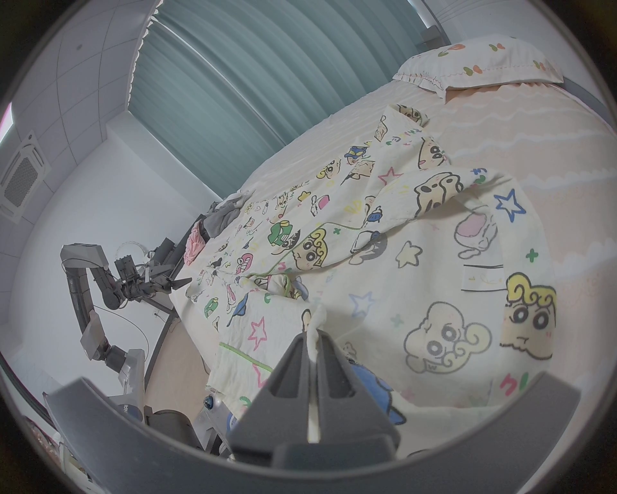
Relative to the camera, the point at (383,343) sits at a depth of 0.1 metres.
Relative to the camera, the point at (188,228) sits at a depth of 2.3 metres.
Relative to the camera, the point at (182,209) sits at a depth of 2.2 metres.
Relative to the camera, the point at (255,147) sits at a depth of 1.7 metres.
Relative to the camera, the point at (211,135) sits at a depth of 1.6 metres.
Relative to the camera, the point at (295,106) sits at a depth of 1.2 metres.
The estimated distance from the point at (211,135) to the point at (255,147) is 0.6 metres.
